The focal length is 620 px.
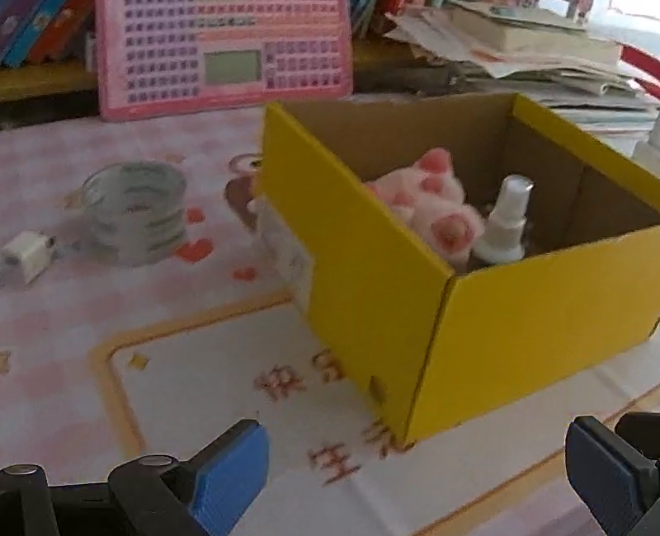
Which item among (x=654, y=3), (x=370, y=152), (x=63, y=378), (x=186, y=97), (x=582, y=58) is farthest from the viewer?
(x=654, y=3)

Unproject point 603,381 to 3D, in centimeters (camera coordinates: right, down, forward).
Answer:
(18.8, 7.9, 39.3)

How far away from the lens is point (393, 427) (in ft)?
1.11

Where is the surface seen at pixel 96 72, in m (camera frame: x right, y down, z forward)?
(-0.276, -0.224, 0.655)

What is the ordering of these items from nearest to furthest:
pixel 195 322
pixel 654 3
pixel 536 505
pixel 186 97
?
pixel 536 505
pixel 195 322
pixel 186 97
pixel 654 3

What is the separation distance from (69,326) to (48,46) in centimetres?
44.5

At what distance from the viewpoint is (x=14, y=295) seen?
0.40 metres

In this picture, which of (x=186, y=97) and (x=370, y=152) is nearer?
(x=370, y=152)

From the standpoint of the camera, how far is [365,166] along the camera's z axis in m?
0.48

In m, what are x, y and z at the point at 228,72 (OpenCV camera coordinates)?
(-0.124, -0.227, 0.694)

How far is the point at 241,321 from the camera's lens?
0.41m

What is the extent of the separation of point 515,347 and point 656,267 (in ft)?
0.41

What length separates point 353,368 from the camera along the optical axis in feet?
1.20

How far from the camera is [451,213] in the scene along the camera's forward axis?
0.42m

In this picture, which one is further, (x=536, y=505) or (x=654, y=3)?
(x=654, y=3)

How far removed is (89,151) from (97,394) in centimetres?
32.7

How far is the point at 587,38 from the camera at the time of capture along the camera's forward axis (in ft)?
2.49

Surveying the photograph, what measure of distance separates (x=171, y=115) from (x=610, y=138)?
55.8cm

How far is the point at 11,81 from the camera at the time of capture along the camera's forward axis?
0.63 metres

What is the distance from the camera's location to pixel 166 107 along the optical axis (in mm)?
667

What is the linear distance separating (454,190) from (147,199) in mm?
250

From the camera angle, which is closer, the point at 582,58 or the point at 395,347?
the point at 395,347

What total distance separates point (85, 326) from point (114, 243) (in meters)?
0.07
